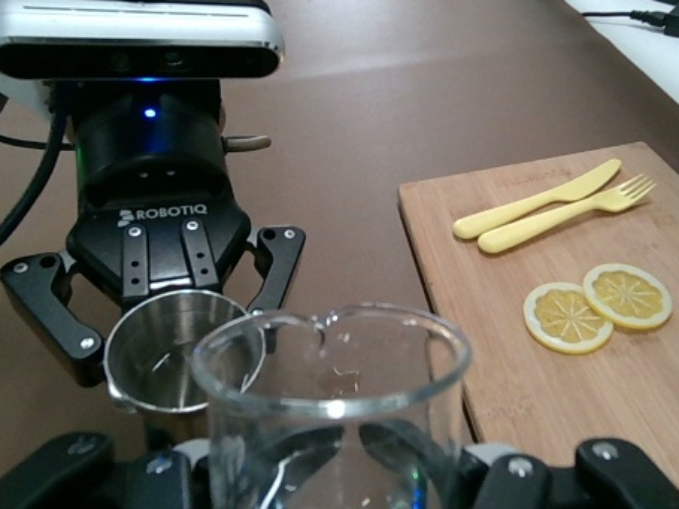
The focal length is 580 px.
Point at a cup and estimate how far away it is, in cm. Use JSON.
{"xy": [336, 439], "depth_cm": 10.1}
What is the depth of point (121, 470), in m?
0.112
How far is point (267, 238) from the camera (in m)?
0.272
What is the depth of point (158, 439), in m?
0.206
